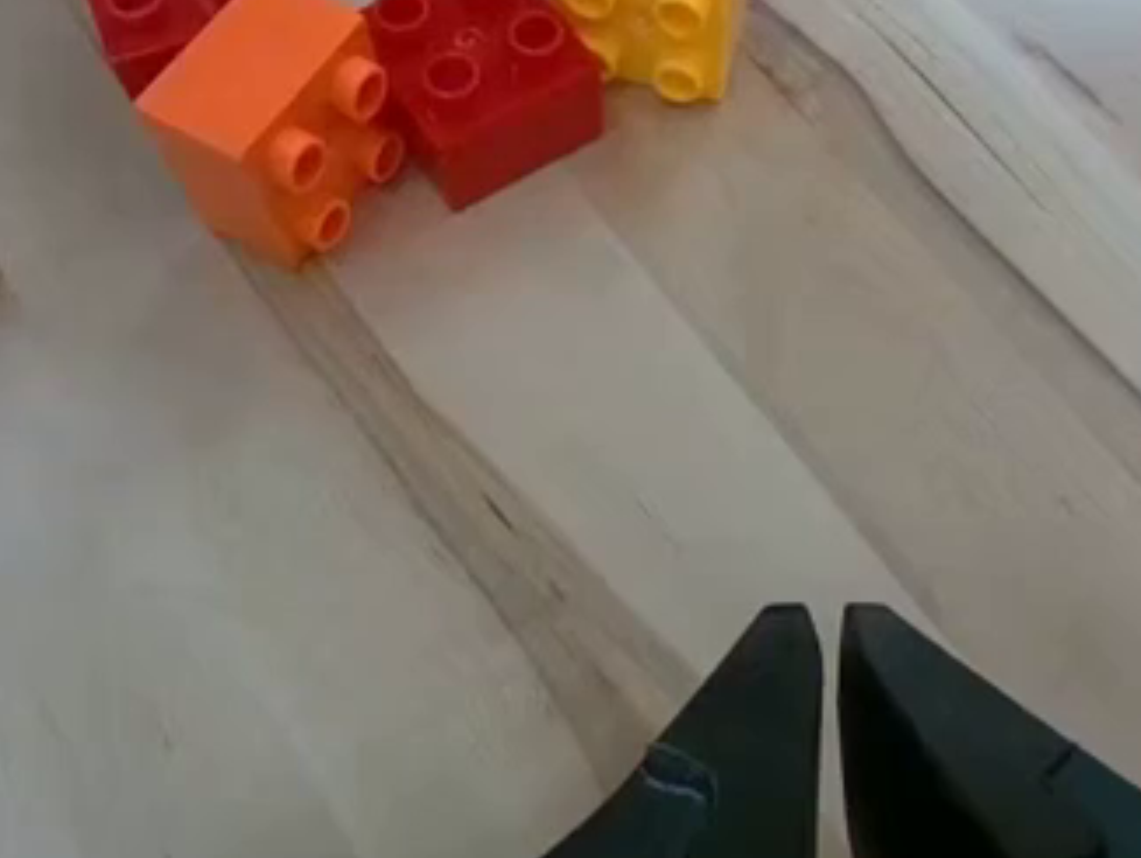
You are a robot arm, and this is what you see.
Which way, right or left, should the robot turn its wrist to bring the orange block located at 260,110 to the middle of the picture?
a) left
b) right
a
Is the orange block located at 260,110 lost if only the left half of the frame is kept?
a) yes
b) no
b
